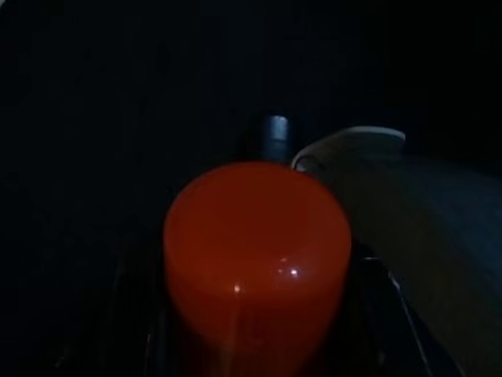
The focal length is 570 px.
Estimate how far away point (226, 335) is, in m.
0.075
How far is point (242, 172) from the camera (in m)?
0.085
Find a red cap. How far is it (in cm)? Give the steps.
Pixel: (259, 239)
Edges: (168, 282), (343, 282)
Size in pixels = 343 - 168 = 175 px
Real size ≈ 2.3 cm
Depth = focal length · real size / size in pixels = 570 · 2.3 / 175 = 7.5 cm
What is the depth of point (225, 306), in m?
0.072
